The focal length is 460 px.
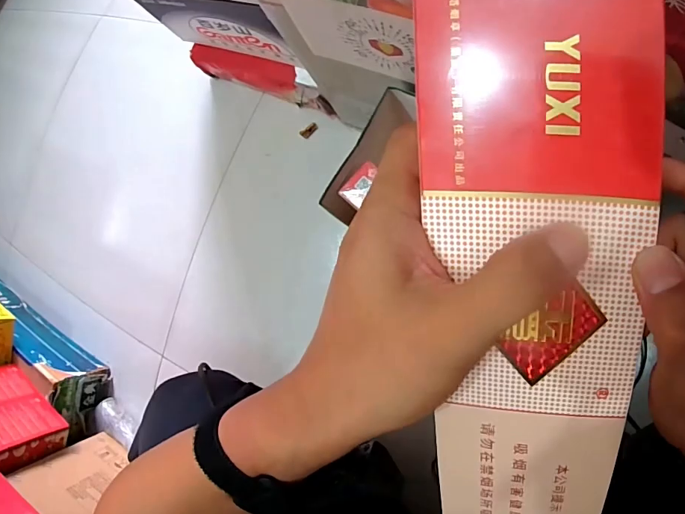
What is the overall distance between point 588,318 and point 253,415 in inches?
5.77

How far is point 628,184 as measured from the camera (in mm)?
132

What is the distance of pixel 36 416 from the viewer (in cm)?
60.3

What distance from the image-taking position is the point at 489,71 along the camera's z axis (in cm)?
14.2

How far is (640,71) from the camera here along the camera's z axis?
0.385 ft

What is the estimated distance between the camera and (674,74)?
0.684 feet

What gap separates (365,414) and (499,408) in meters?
0.062

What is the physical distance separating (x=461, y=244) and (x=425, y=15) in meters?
0.086

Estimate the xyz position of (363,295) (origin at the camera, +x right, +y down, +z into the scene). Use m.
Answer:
(0.008, 0.014, 0.168)

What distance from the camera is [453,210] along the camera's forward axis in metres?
0.164

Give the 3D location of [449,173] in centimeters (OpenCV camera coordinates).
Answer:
(3.8, -3.0, 16.0)

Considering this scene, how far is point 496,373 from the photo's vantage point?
0.585ft

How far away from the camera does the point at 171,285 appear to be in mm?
812

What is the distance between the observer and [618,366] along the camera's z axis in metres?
0.153

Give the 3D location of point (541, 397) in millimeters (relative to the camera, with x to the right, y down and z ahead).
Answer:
(81, 59, 172)
